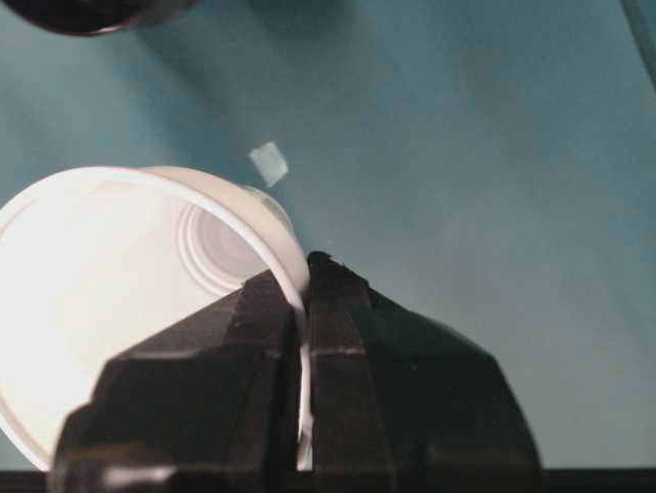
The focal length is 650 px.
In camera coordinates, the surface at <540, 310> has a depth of 30 centimeters.
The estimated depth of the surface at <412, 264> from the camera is 30 centimeters.
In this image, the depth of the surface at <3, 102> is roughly 29 centimeters.
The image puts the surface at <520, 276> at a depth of 29 centimeters.
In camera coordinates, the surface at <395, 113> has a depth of 27 centimeters.
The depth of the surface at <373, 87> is 27 centimeters.
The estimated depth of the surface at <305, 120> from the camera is 28 centimeters.
